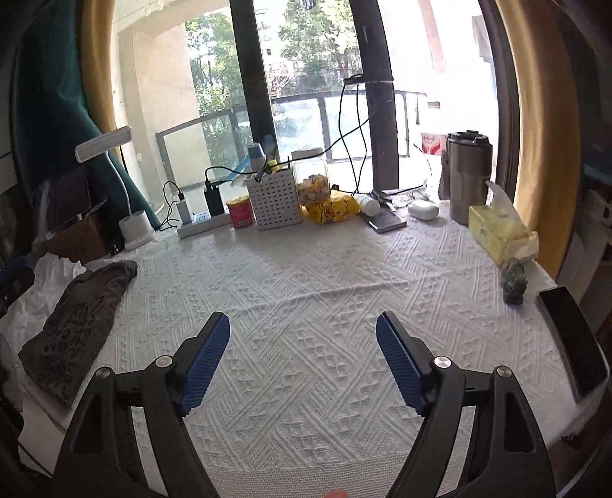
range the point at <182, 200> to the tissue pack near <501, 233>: 67.0 centimetres.
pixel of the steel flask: <469, 176>
